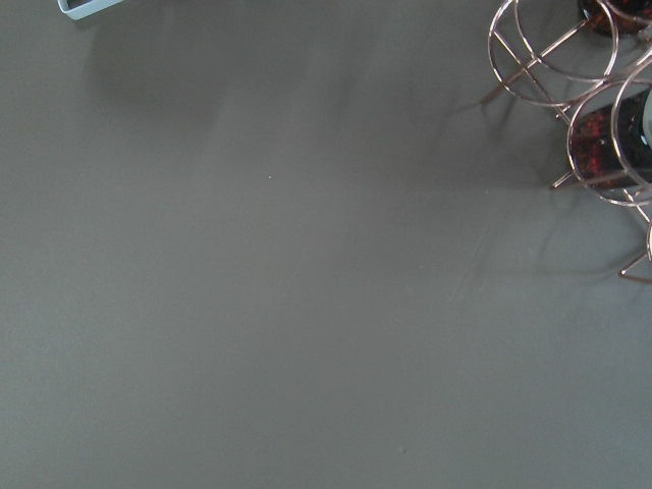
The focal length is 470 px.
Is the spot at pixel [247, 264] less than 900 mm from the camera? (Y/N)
Y
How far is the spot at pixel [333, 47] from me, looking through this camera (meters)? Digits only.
0.401
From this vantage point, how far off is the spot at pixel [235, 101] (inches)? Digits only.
16.0
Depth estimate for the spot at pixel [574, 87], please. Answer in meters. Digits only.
0.391
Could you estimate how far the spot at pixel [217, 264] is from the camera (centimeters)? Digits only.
40.9
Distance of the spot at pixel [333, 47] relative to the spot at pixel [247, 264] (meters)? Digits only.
0.198
